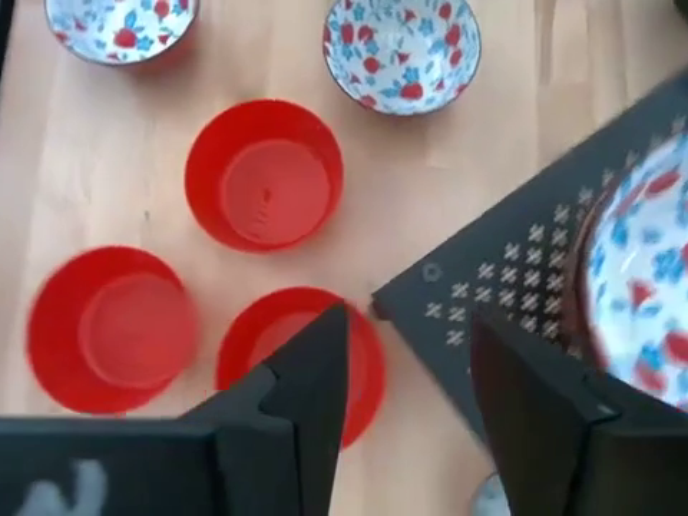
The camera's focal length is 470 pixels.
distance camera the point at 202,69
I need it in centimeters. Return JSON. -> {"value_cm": 41.8}
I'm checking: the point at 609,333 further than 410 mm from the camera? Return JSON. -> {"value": false}
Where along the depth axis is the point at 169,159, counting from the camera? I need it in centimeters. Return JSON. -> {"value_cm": 40.6}
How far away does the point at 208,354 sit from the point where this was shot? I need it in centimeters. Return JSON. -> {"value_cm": 37.7}
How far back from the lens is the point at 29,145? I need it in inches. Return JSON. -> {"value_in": 16.3}
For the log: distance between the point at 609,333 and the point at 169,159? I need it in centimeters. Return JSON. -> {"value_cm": 35.8}
